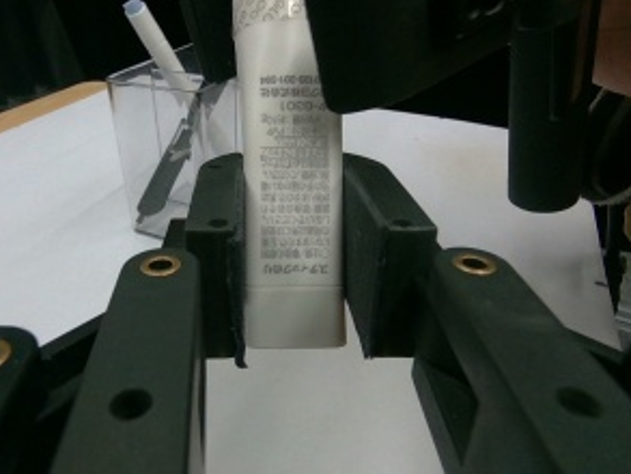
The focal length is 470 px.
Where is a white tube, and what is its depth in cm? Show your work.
Pixel: (291, 130)
Opposite edges: (244, 153), (341, 151)
Size in pixels = sqrt((341 - 244)**2 + (153 - 151)**2) = 97 px
Physical size ~ 1.8 cm
Depth = focal length * physical size / size in pixels = 470 * 1.8 / 97 = 8.7 cm
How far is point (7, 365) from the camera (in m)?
0.055
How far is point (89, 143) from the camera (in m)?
0.436
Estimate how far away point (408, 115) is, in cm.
48.1
